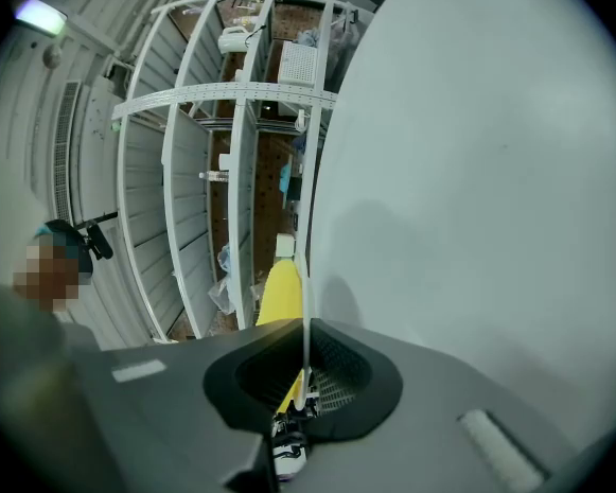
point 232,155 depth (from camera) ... 0.732m
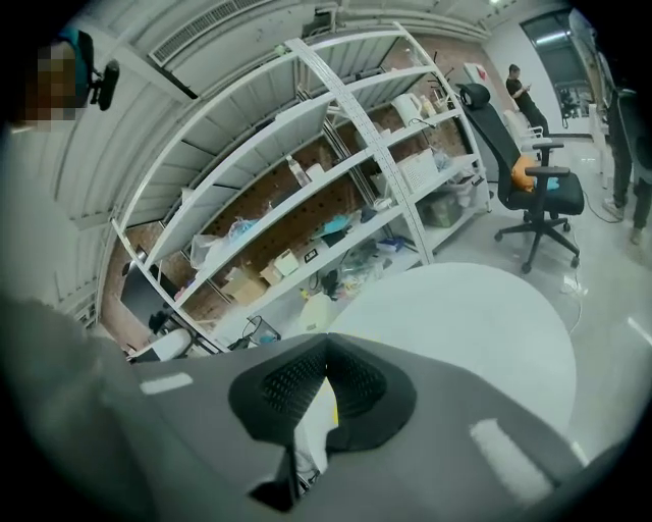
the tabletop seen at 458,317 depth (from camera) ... 0.216m
